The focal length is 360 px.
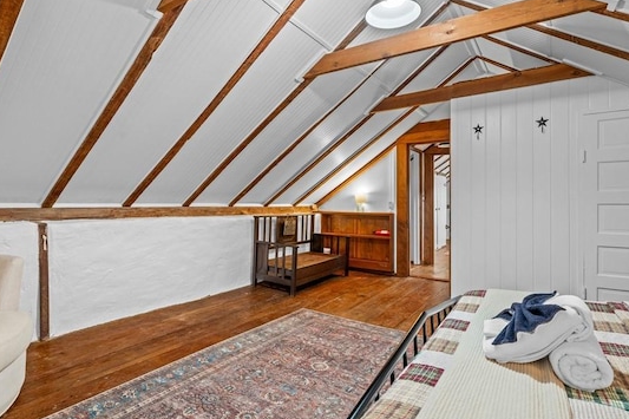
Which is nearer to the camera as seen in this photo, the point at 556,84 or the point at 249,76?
the point at 249,76

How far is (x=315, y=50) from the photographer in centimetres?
317

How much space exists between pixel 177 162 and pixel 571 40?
3595mm

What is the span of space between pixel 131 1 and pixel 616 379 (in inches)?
113

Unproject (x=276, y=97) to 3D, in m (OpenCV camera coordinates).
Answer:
(-0.37, -1.08, 3.42)

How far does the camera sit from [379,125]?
5.14m

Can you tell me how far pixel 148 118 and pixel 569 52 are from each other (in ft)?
12.1

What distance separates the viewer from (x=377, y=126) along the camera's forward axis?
16.9ft

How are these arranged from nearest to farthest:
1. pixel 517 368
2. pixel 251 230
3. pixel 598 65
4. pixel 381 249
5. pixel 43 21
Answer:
pixel 517 368 → pixel 43 21 → pixel 598 65 → pixel 251 230 → pixel 381 249

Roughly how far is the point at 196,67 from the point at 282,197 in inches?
118

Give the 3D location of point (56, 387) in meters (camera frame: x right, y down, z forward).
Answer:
(-1.61, 1.10, 2.17)

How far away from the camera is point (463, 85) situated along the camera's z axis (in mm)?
4006

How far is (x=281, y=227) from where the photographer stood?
5.08m

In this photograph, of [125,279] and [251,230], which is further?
[251,230]

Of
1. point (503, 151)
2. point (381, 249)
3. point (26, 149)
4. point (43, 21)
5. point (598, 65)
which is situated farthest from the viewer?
point (381, 249)

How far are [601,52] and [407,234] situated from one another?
3.25m

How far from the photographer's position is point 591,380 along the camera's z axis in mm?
1170

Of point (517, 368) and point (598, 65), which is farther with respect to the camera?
point (598, 65)

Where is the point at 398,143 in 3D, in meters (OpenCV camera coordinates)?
(1.31, -1.04, 5.63)

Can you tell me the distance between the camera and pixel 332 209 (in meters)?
6.32

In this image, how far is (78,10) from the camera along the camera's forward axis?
196cm

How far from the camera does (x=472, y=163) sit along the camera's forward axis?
163 inches

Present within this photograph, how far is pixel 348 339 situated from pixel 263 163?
2287 millimetres
